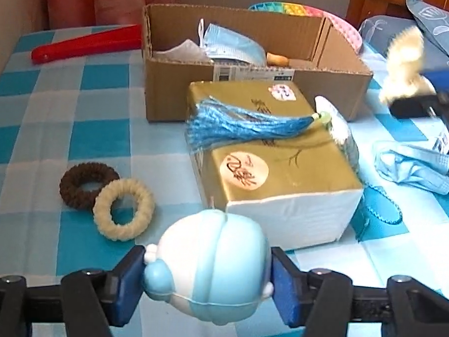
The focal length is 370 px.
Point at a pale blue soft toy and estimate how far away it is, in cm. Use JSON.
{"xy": [207, 266], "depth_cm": 12.3}
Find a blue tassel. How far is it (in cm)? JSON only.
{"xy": [218, 123], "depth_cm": 24.5}
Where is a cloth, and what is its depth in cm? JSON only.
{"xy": [53, 116], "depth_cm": 34.6}
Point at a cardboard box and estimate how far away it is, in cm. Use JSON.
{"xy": [315, 44], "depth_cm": 44.7}
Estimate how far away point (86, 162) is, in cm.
30.4
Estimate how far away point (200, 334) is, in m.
0.21
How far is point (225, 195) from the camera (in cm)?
21.2
